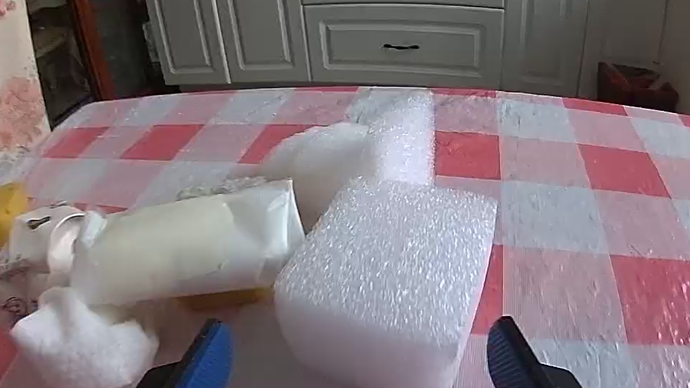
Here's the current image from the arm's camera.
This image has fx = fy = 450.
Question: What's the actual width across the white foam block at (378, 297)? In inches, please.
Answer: It's about 2.4 inches across.

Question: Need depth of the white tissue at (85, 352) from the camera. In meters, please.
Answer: Somewhere near 0.129 meters.

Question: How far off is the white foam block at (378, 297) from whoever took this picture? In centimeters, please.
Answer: 13.1 centimeters, roughly.

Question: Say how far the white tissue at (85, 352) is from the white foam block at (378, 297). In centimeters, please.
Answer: The distance is about 10.3 centimeters.

